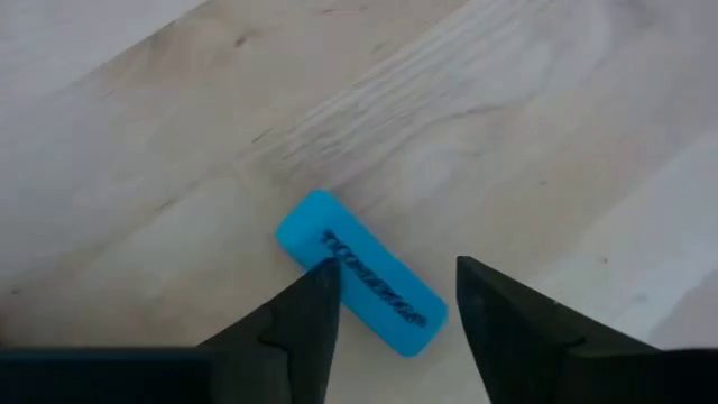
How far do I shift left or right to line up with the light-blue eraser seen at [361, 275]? Close to 10 millimeters left.
